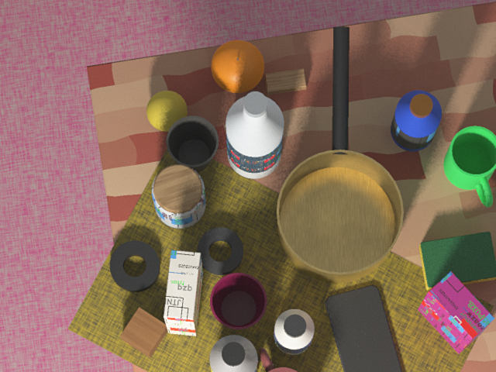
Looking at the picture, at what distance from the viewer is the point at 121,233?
2.98 m

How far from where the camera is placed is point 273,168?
298.0cm

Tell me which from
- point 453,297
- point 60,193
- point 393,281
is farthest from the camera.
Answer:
point 60,193

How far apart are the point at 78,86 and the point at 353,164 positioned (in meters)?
0.91

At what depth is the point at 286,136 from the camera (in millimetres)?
3010

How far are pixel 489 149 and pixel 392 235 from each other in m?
0.18

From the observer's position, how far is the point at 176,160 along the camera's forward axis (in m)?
2.91

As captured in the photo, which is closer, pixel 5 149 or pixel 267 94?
pixel 267 94

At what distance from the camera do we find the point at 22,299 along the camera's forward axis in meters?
3.68

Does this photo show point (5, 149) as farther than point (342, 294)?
Yes

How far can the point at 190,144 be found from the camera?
9.853 ft

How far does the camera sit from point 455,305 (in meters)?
2.79

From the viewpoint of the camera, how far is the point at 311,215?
2984 millimetres

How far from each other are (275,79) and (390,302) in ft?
1.14

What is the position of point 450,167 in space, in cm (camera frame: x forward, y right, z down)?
(293.9, 27.6, -2.5)

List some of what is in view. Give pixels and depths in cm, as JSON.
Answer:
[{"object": "ball", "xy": [166, 109], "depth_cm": 295.9}]

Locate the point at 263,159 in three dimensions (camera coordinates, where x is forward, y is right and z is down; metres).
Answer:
(2.873, 0.020, -0.036)

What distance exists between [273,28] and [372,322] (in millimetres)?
948
